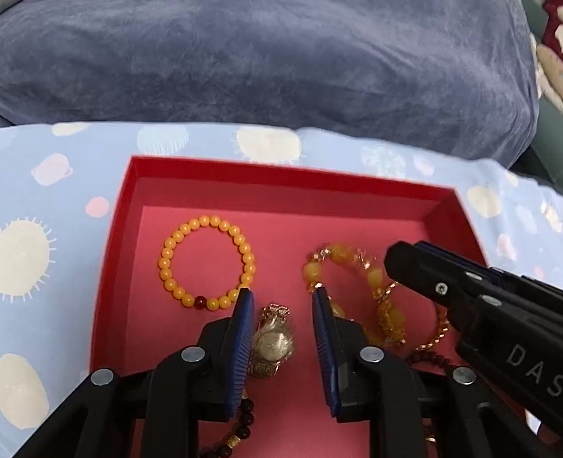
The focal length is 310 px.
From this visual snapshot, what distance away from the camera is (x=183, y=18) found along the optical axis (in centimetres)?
50.8

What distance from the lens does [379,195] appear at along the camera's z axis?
21.9 centimetres

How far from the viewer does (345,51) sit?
60.4cm

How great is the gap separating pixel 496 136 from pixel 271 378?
1069 mm

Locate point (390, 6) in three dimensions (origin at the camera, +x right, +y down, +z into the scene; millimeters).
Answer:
(355, -719, 760)

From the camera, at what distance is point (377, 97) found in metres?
0.680

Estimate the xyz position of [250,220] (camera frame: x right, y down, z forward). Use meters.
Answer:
(-0.022, -0.006, 0.216)

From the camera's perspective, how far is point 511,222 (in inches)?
11.71

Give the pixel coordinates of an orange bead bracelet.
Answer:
(207, 261)

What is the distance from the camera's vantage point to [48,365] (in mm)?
130

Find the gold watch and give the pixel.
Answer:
[272,343]

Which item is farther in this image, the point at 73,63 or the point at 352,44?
the point at 352,44

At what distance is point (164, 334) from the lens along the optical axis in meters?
0.161

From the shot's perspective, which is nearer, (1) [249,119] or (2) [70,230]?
(2) [70,230]

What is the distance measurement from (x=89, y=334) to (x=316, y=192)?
0.175m

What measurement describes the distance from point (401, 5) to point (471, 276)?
41.78 inches

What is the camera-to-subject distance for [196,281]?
7.19 inches

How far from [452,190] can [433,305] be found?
0.093 m

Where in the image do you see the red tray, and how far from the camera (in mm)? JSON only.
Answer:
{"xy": [117, 241], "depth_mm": 144}

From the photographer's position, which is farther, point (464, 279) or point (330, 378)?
point (464, 279)
